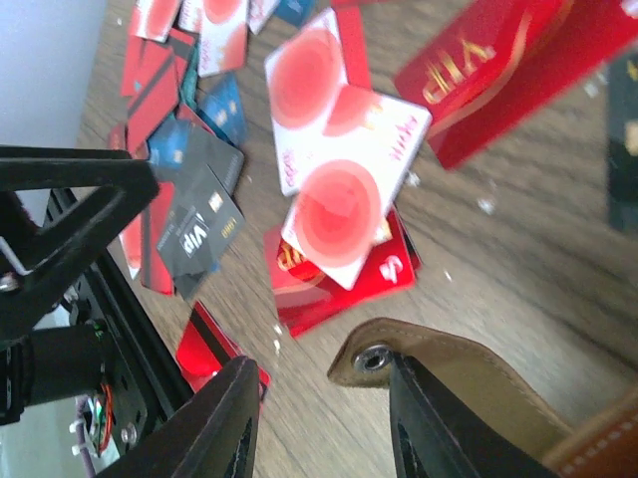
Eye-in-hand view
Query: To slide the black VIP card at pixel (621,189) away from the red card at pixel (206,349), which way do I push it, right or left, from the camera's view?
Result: right
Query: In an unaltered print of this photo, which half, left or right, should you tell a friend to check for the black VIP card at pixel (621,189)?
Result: right
